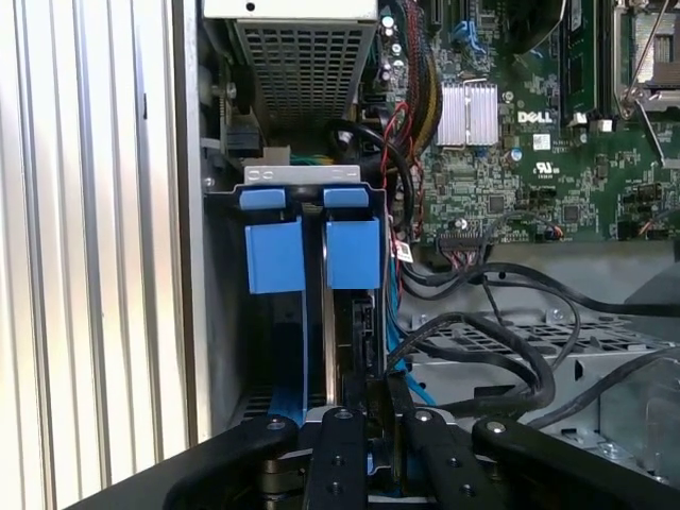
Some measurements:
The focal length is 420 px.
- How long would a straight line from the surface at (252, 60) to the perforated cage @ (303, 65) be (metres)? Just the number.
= 0.022
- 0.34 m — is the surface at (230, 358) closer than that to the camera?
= yes
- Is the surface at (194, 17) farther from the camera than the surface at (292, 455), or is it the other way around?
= surface at (194, 17)
